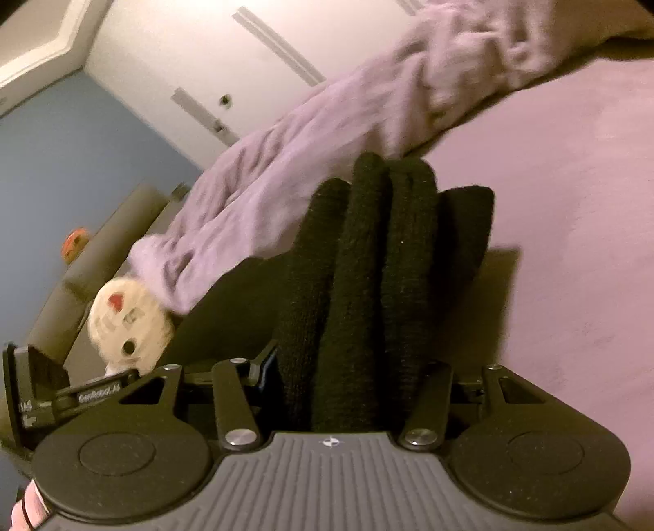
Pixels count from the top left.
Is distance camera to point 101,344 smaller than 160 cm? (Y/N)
Y

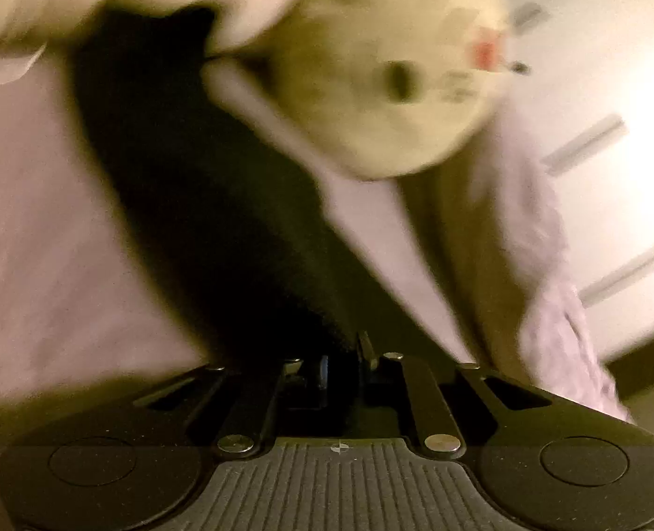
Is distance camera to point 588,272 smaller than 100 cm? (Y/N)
N

